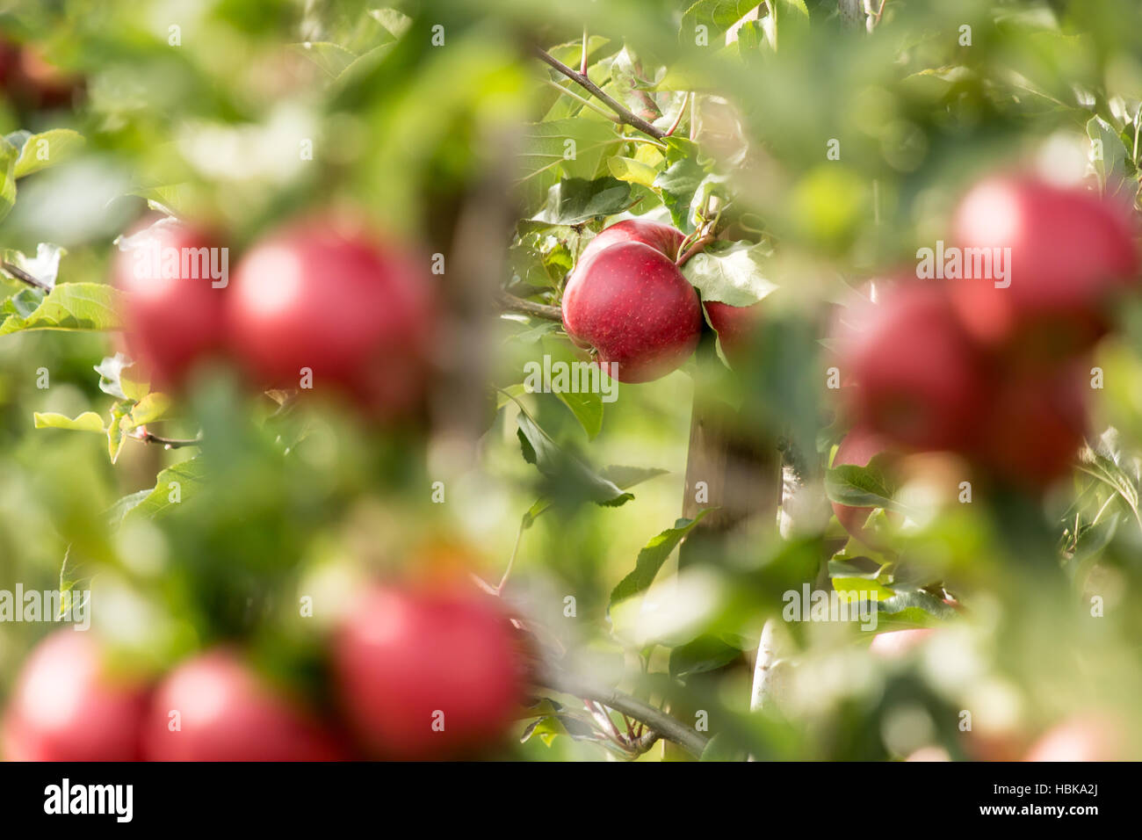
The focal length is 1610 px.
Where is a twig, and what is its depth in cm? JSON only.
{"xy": [631, 709], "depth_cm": 93.4}
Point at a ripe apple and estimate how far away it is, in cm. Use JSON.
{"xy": [336, 314], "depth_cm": 50.6}
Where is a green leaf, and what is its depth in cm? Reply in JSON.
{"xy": [566, 468], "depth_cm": 97.3}
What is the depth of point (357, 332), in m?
0.508
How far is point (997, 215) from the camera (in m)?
0.544
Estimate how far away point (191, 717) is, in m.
0.509
